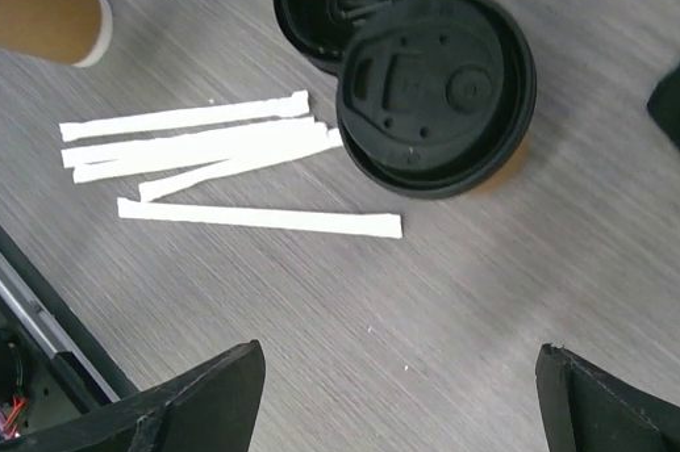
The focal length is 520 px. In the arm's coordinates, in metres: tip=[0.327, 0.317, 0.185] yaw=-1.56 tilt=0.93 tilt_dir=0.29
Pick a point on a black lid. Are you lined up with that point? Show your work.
Black lid: at (438, 74)
Going straight down, the gripper lands at: (501, 330)
Error right in the picture ≈ -0.008 m
Error up in the picture ≈ 0.108 m
Picture right, in the arm's axes = (cos(yaw), sin(yaw)) = (cos(-1.56), sin(-1.56)) = (0.011, -1.000)
Picture up, in the arm's axes = (-sin(yaw), cos(yaw)) = (1.000, 0.011)
Move = error right × picture right + error up × picture up = -0.008 × (0.011, -1.000) + 0.108 × (1.000, 0.011) = (0.108, 0.009) m
New position = tip + move = (0.327, 0.317) + (0.108, 0.009) = (0.435, 0.326) m
Length of the move = √(0.108² + 0.009²) = 0.108 m
Lined up (within 0.02 m)? 0.108 ≥ 0.02, so no
